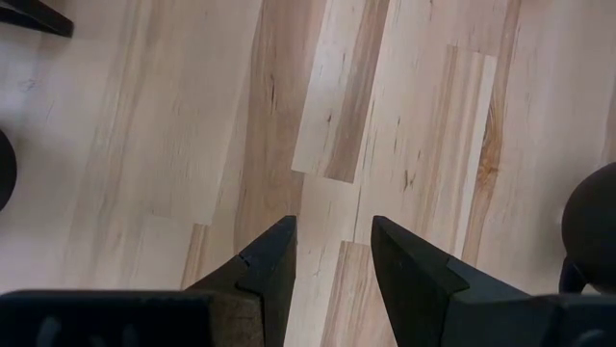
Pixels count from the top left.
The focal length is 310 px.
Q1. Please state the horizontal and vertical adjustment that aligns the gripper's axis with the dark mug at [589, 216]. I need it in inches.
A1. Right: 6.4 inches; down: 1.3 inches.

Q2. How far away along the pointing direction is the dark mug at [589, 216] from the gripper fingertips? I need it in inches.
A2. 3.0 inches.

